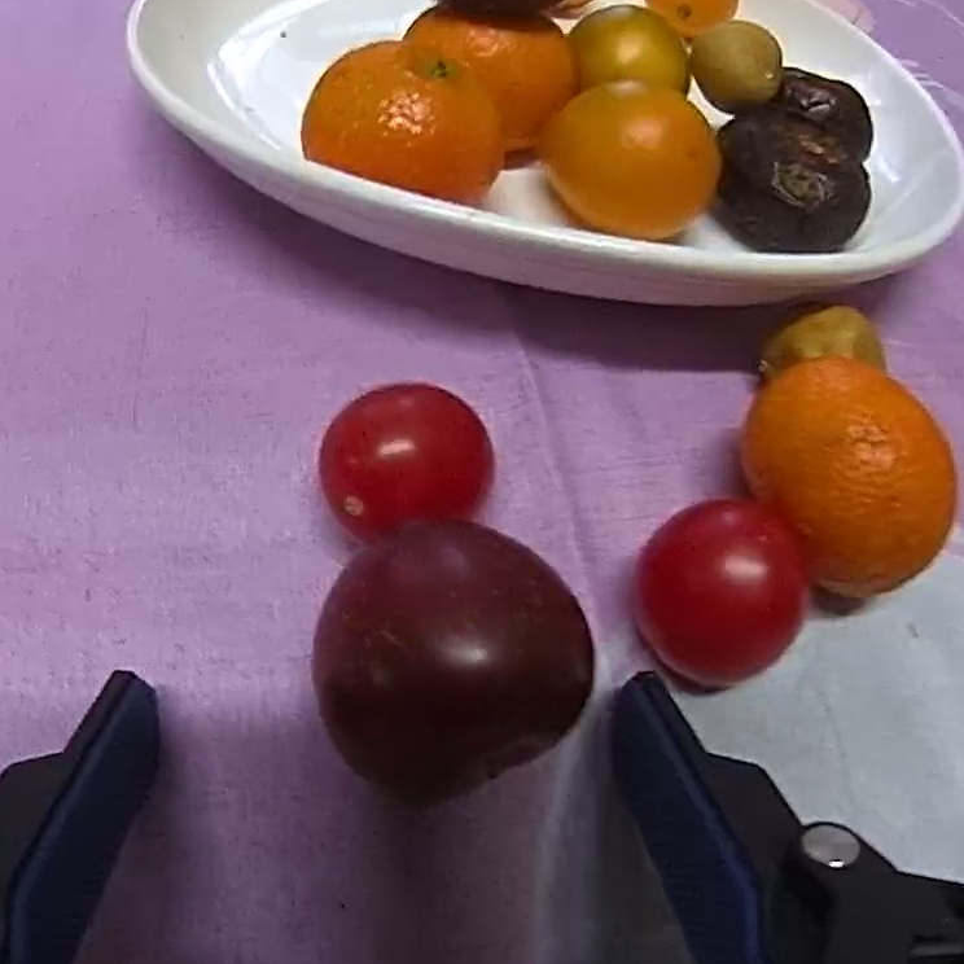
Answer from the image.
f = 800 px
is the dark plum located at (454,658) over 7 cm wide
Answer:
no
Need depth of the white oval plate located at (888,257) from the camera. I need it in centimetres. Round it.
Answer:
14 cm
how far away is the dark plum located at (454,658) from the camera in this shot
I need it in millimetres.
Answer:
95 mm
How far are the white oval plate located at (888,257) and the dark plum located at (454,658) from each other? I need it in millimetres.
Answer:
126 mm
